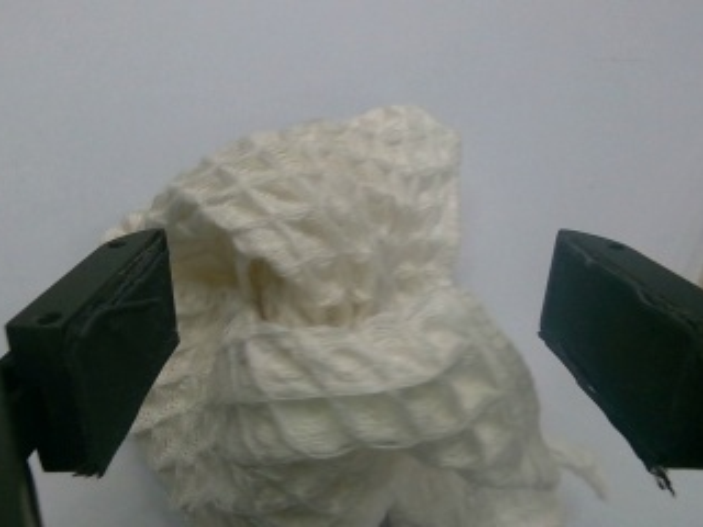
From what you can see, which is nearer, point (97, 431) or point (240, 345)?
point (97, 431)

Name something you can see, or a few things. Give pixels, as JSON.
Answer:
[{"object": "crumpled white waffle-weave cloth", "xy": [337, 330]}]

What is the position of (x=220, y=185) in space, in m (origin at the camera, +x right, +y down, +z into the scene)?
(-0.032, -0.019, 0.116)

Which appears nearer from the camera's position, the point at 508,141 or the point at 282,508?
the point at 282,508

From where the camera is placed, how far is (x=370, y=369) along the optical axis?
0.089m

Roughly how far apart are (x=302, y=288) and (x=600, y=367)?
5.9 centimetres

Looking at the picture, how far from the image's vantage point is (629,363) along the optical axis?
0.081m

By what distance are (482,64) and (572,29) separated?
5.9 cm

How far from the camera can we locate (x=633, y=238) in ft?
0.646

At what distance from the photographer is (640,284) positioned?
0.080 meters

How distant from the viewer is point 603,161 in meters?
0.213

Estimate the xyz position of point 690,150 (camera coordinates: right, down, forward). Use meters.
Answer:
(0.153, -0.051, 0.220)

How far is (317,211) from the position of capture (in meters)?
0.109

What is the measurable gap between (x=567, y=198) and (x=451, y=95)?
0.231 ft

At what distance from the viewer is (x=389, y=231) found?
12.8 cm

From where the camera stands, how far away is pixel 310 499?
3.77 inches

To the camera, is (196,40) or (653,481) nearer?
(653,481)

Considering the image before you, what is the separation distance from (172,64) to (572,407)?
21.9 cm
